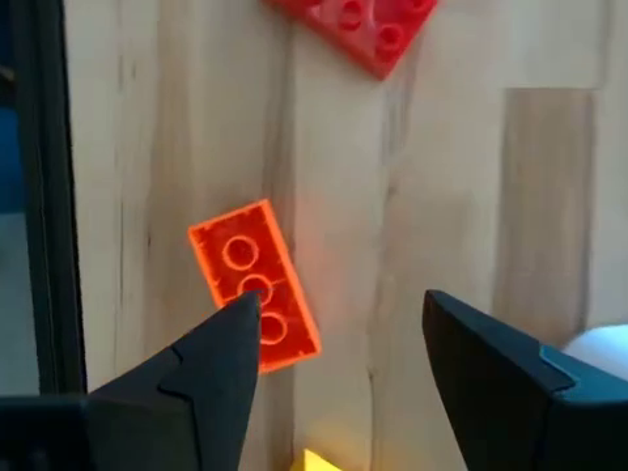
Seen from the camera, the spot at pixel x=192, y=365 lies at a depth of 6.7 cm.
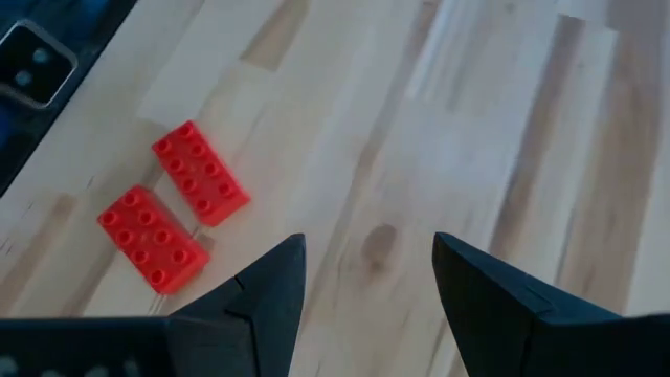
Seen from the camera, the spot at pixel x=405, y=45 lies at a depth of 25.4 cm.
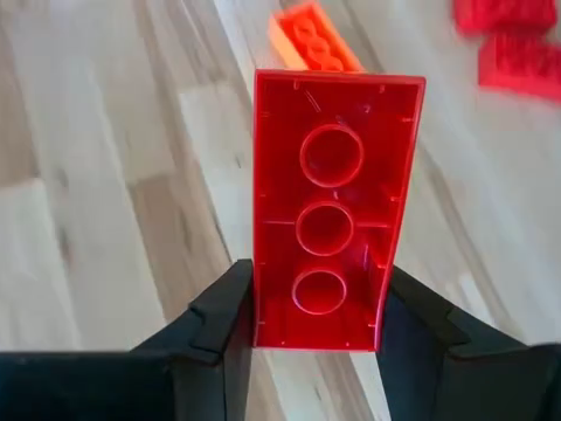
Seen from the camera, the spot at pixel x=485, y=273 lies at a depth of 23.3 cm.
